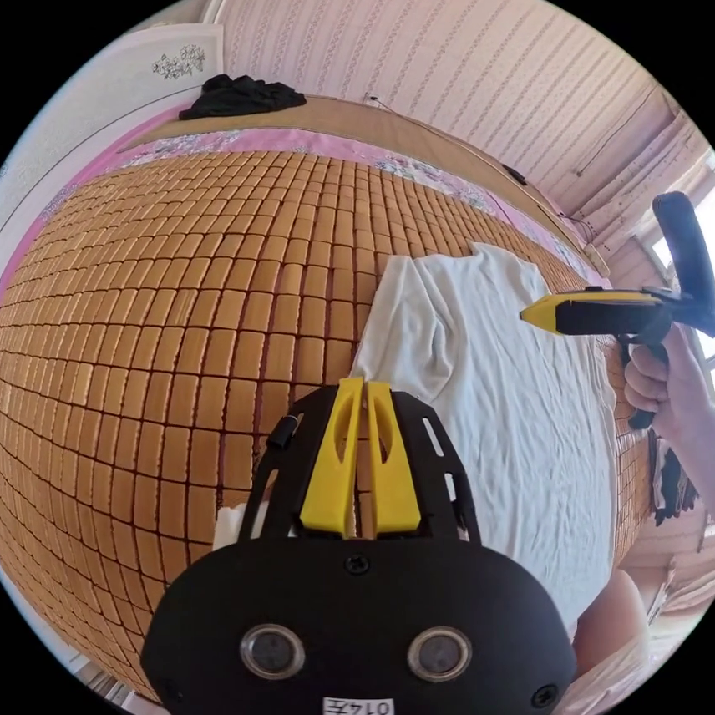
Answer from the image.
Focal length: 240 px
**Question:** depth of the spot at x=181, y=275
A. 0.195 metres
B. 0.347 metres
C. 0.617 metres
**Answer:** A

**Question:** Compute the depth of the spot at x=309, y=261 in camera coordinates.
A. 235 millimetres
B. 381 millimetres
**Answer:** A

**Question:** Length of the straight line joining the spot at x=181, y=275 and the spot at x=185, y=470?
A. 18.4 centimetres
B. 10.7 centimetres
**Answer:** A

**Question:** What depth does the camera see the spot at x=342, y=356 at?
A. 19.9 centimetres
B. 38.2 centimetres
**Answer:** A

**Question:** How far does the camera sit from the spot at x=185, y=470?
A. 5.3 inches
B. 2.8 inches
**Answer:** A

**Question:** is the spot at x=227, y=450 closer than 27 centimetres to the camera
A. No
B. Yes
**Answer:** B

